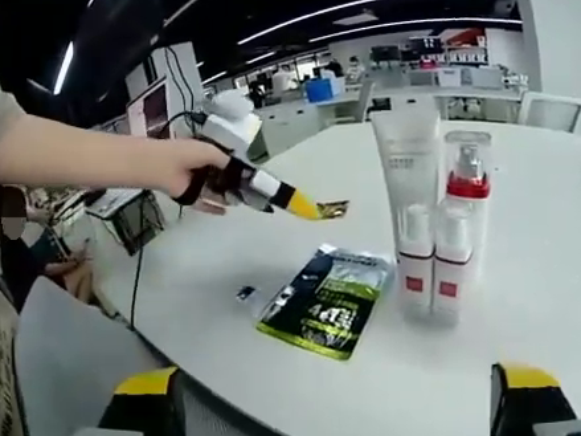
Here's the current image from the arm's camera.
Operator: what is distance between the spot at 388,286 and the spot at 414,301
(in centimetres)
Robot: 6.7 cm
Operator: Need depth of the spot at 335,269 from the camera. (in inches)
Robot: 13.6 in
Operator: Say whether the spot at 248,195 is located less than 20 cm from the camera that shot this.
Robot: no
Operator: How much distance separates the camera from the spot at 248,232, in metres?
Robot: 0.519 m
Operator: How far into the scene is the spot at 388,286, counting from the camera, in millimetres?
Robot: 292 mm
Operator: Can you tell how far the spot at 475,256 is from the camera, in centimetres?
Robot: 19.9 cm
